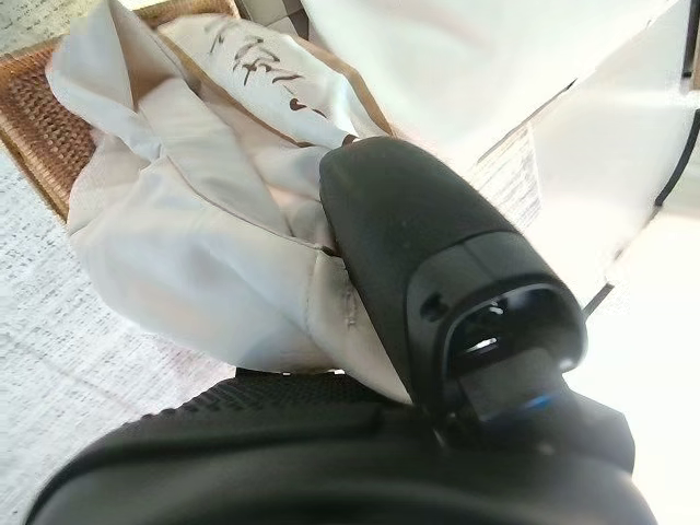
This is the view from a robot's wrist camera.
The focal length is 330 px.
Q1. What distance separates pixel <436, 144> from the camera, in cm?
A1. 55.7

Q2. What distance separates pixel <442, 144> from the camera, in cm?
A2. 55.7

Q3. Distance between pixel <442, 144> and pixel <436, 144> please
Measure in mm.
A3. 9

